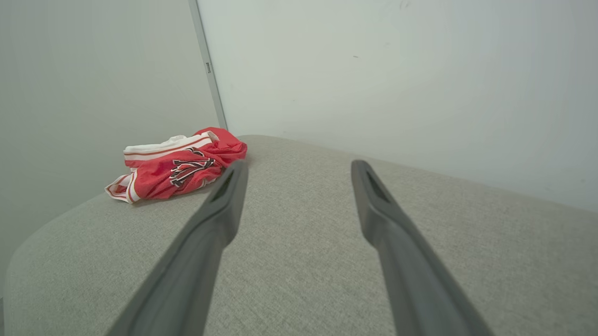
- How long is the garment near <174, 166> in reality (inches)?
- 8.9 inches
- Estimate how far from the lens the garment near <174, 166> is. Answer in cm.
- 40.3 centimeters
